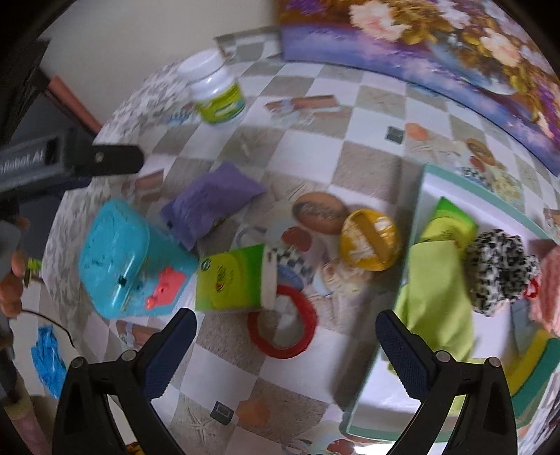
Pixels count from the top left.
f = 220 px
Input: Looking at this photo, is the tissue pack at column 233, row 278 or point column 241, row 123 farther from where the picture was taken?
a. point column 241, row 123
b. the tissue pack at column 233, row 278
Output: a
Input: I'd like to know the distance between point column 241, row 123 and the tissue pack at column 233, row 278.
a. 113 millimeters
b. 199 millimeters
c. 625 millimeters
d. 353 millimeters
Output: b
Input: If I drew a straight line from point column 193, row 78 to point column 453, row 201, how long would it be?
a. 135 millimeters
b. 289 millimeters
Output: b
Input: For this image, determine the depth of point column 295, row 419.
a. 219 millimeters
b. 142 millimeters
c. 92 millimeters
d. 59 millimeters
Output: b
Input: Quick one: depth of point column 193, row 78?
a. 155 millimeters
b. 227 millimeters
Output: a
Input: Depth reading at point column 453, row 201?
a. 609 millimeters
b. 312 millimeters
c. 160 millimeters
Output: c
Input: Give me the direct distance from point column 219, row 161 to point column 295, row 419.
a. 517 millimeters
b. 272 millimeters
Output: b
